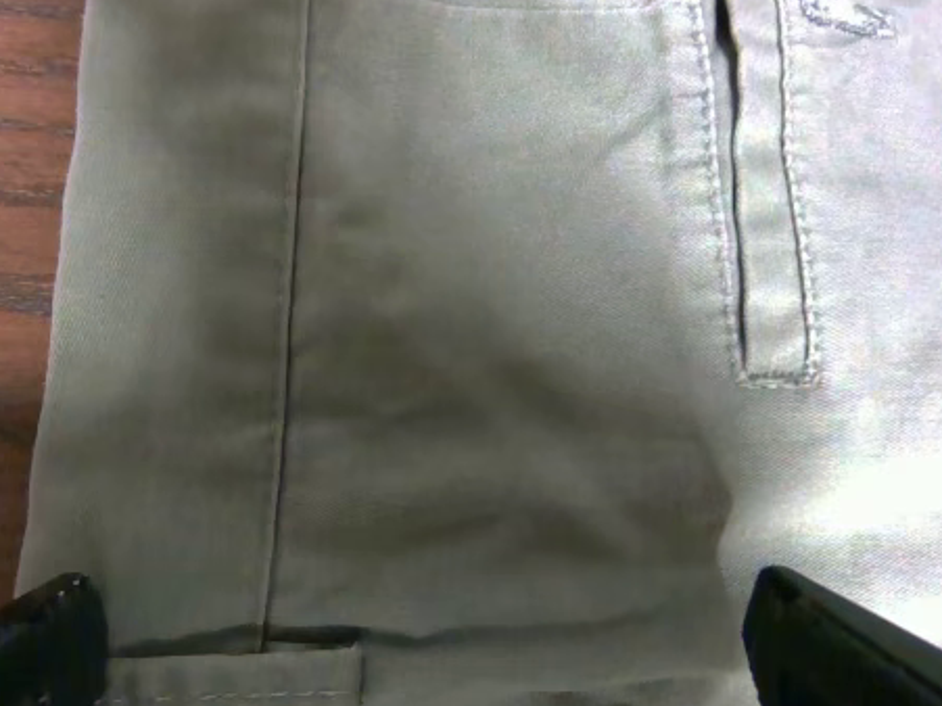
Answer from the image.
The sideways correction needed to align the end effector with the waistband cloth @ (x=466, y=408) is 0.01 m to the right.
The along-axis distance from the fingertips to the waistband cloth @ (x=466, y=408) works out to 0.03 m.
